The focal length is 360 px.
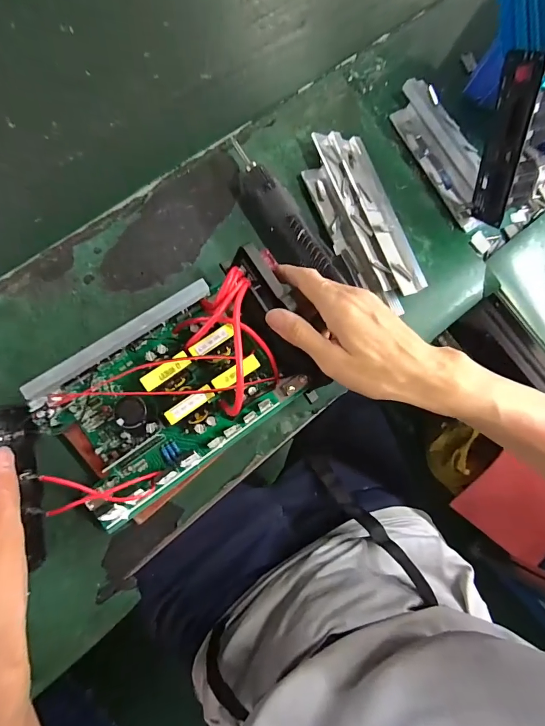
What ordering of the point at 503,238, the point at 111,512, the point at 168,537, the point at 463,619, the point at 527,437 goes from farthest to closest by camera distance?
the point at 503,238
the point at 463,619
the point at 168,537
the point at 111,512
the point at 527,437

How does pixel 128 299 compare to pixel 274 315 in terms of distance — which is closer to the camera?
pixel 274 315

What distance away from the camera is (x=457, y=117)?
16.69 inches

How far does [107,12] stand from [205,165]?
0.27 metres

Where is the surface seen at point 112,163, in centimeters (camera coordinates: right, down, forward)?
(-22.8, -28.6, 52.1)

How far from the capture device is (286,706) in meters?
0.29

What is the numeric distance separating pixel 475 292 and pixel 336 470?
306mm

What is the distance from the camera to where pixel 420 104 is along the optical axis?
409 millimetres

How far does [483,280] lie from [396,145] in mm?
179

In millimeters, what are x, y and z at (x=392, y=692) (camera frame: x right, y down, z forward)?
(97, 267, 295)

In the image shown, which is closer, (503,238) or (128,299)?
(128,299)

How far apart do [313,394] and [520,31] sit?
0.38 metres

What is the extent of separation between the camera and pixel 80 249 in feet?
1.14

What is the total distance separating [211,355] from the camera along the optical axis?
294 millimetres

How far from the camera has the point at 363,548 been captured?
44.7 centimetres

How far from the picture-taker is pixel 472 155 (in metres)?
0.40

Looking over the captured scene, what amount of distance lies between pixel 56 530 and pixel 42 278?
0.744 feet

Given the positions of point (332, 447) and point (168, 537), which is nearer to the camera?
point (168, 537)

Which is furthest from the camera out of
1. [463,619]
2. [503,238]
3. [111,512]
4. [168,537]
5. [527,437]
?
[503,238]

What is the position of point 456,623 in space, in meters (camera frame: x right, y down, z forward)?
(0.183, 0.261, 0.365)

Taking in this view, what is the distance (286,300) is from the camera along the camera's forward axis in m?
0.29

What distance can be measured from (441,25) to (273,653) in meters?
0.73

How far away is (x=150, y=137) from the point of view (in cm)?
53.0
